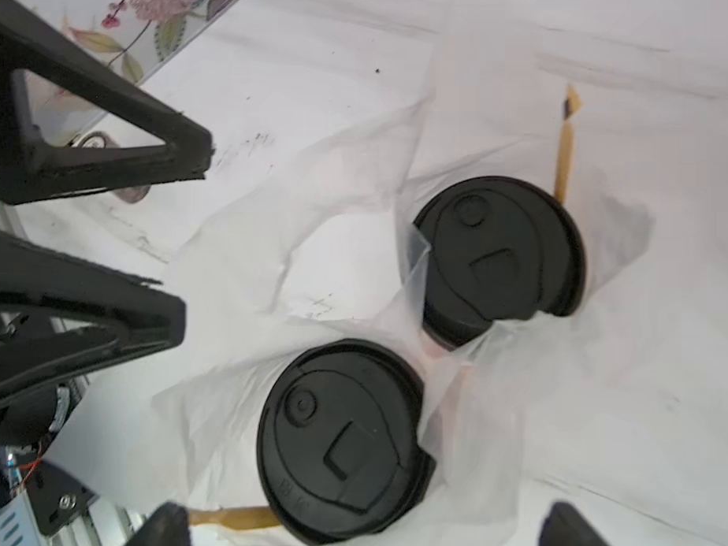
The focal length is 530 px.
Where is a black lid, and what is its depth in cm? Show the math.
Location: (344, 464)
Endpoints: (257, 452), (416, 430)
Size in pixels = √((416 - 257)² + (452 - 430)²) = 161 px
Real size ≈ 7.4 cm
Distance = focal length × real size / size in pixels = 530 × 7.4 / 161 = 24.4 cm
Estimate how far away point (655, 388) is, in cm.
37.0
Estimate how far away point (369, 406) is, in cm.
23.3
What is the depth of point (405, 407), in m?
0.228
